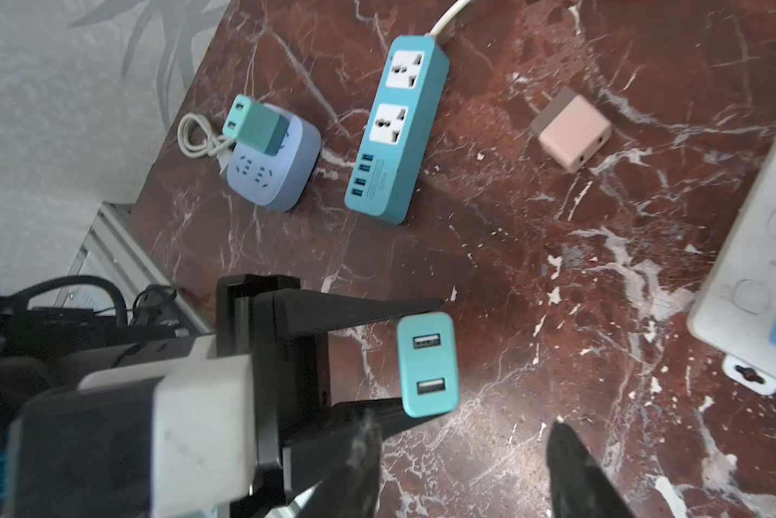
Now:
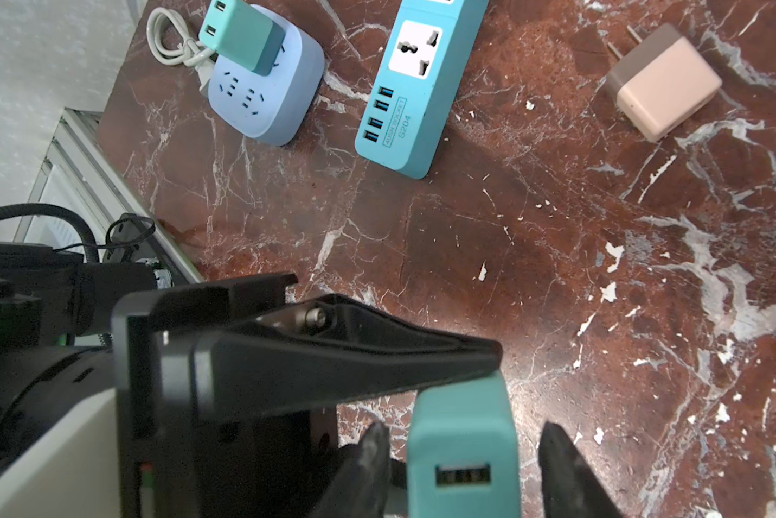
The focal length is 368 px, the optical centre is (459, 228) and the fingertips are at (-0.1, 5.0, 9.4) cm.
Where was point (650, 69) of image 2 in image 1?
[558, 119]
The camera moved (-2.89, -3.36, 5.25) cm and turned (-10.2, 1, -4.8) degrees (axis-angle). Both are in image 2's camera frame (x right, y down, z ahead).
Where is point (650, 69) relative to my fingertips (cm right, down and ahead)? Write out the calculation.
Same point in image 1: (558, 119)
Lens distortion: small
With the camera's turn undone = (558, 119) rotated by (10.2, -1, 4.8) degrees = (570, 53)
Parallax in x = 570 - 650 = -80 px
Pixels from centre = 570 - 459 = 111 px
Depth = (focal length · move right - pixels from centre · move ahead) / parallax = (368 · (-2.89) - 111 · 5.25) / (-80) = (-1063.52 - 582.75) / (-80) = -1646.27 / (-80) = 20.6 cm
Right of the camera ≈ 10.8 cm
Down from the camera ≈ -8.3 cm
Offset = (right, down, depth) - fingertips = (10.8, -8.3, 20.6) - (-0.1, 5.0, 9.4) = (10.9, -13.3, 11.2) cm
Between the fingers? no
